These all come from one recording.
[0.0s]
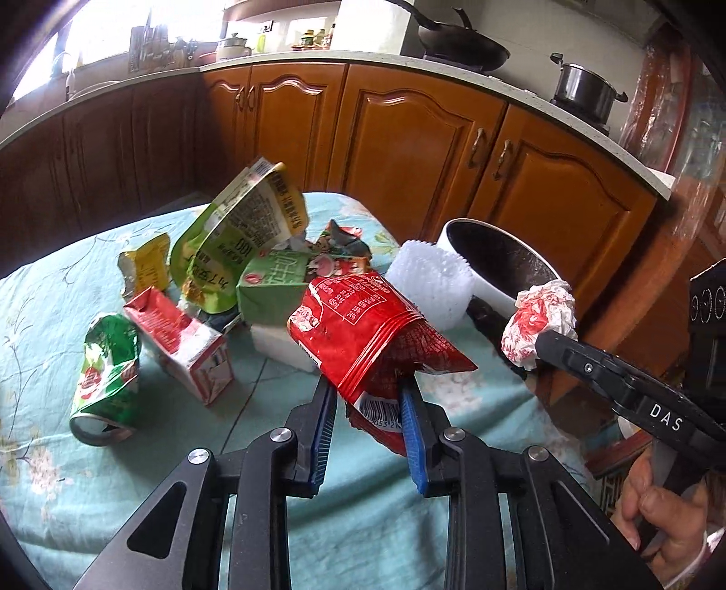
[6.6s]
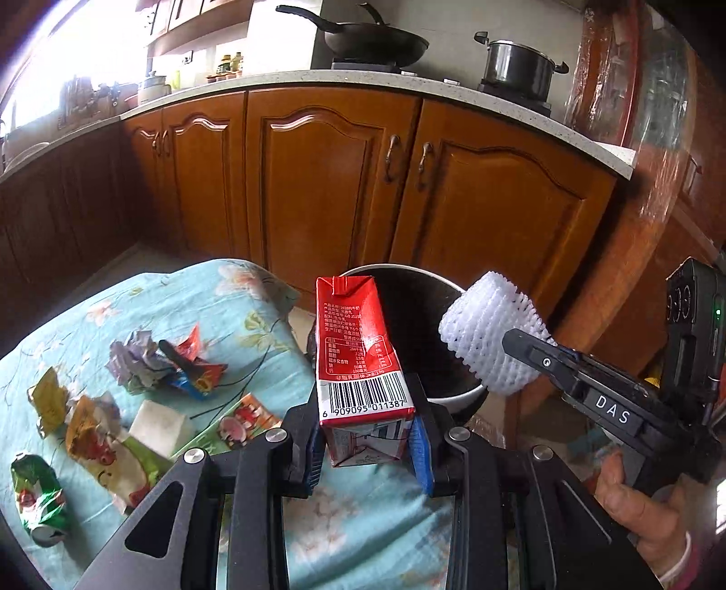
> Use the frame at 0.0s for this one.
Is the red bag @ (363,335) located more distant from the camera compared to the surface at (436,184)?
No.
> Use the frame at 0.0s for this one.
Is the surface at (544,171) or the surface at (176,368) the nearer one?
The surface at (176,368).
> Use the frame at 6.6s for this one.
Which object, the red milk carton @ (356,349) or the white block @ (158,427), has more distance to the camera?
The white block.
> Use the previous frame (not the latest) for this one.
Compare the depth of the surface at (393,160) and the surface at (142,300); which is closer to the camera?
The surface at (142,300).
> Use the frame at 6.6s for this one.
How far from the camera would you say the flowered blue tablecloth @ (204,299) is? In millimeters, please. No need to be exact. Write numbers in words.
Three hundred four millimetres.
